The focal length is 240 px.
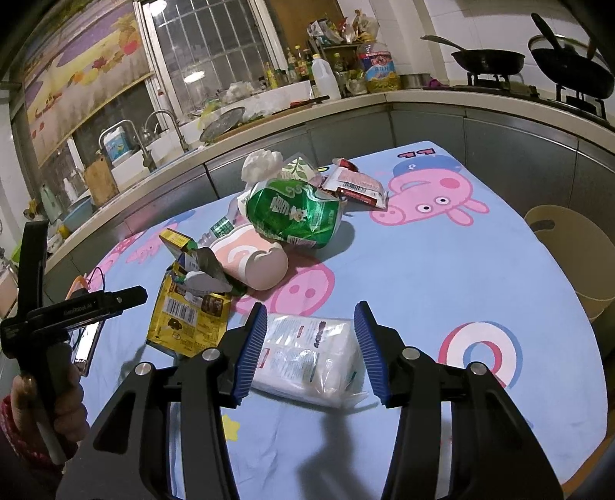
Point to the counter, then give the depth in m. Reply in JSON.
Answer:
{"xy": [442, 269], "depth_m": 0.202}

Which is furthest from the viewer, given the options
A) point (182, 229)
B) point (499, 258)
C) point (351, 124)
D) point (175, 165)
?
point (351, 124)

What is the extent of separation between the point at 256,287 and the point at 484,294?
0.737 feet

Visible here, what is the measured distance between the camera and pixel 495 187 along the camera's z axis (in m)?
0.523

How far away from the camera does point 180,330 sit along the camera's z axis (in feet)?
0.630

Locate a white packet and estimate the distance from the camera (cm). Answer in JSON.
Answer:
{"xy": [308, 358], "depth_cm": 14.8}

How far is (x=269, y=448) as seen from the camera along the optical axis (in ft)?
0.423

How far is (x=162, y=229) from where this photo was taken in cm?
56.6

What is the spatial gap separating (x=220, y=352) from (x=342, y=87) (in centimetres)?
124.2

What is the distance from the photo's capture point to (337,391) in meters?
0.131

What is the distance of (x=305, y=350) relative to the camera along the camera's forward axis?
153 millimetres

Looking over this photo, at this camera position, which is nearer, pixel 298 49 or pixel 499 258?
pixel 499 258

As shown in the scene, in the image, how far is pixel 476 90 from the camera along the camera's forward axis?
0.468m

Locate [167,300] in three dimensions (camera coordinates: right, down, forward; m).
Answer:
(-0.139, 0.048, 0.198)

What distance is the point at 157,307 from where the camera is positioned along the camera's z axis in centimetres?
18.6

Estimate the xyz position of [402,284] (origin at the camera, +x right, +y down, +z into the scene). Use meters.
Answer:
(0.087, 0.030, 0.208)

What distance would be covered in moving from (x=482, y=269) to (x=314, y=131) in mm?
770

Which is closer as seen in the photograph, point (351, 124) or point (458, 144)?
point (458, 144)

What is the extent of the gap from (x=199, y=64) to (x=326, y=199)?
1531mm
